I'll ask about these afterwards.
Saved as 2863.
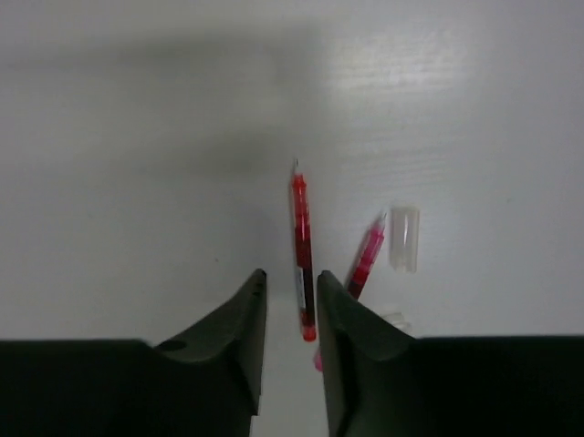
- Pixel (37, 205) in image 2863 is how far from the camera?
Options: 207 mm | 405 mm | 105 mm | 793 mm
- 207 mm
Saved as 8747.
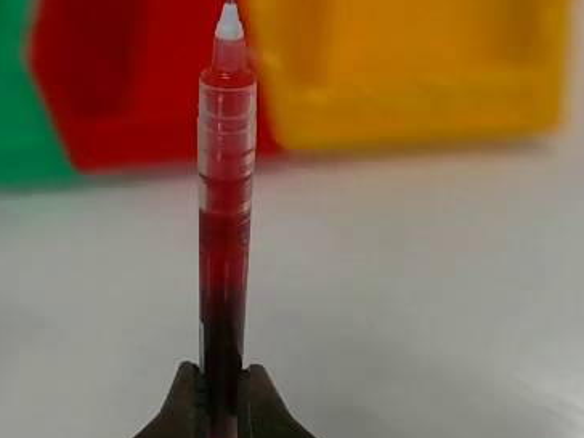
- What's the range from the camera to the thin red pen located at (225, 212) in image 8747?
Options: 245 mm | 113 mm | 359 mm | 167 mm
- 113 mm
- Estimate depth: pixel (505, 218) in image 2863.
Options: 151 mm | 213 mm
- 213 mm
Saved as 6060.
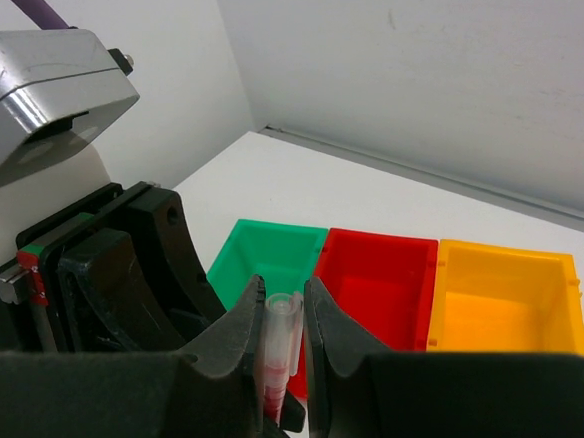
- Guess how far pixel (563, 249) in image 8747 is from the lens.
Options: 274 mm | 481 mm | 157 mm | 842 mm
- 274 mm
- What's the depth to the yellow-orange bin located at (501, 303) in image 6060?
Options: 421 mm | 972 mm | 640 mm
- 421 mm
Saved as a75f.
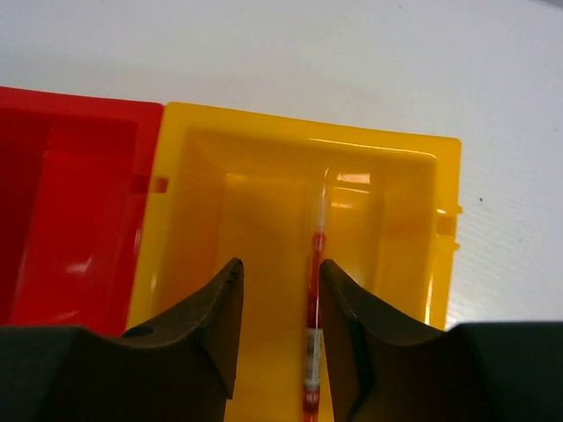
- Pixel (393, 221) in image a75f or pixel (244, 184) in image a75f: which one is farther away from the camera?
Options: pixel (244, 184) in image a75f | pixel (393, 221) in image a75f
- pixel (244, 184) in image a75f
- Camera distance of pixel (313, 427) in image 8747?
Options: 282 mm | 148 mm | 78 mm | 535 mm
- 282 mm
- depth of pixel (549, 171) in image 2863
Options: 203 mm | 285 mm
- 203 mm
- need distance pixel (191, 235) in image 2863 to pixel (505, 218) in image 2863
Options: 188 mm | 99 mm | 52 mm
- 188 mm
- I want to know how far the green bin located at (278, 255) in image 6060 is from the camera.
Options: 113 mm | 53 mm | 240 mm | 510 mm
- 510 mm
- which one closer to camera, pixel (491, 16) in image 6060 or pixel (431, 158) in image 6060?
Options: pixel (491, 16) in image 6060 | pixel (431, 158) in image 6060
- pixel (491, 16) in image 6060
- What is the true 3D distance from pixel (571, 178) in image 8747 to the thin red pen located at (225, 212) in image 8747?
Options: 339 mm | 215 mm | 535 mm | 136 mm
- 215 mm
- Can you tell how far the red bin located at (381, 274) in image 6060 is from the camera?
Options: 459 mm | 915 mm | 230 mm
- 459 mm
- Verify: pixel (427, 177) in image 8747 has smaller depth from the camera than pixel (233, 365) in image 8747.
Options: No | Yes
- No
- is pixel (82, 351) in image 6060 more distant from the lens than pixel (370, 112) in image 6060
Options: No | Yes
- No
